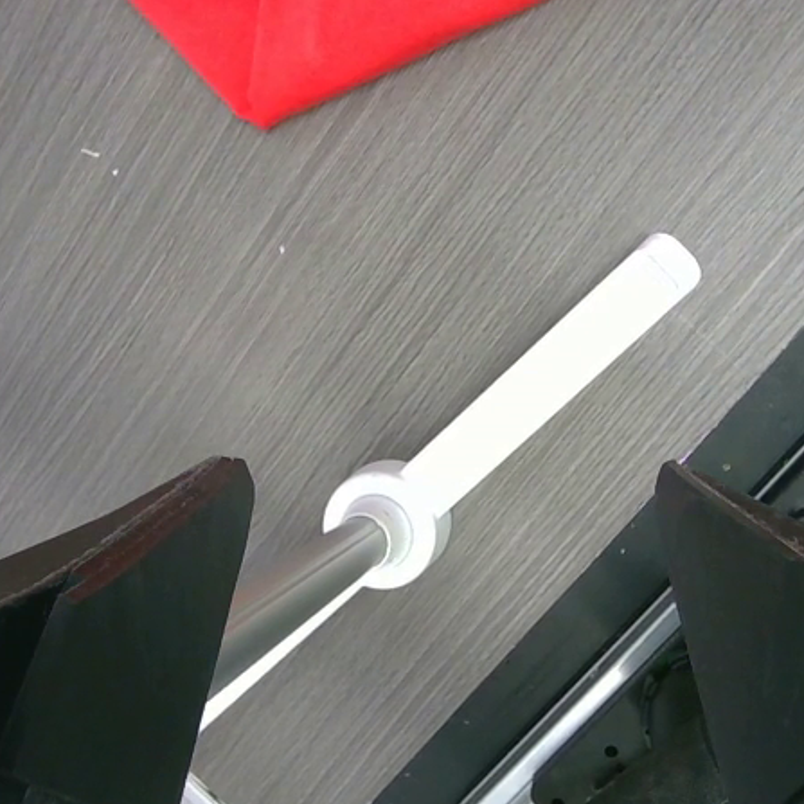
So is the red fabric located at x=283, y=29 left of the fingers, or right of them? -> left
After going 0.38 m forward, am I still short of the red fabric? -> no
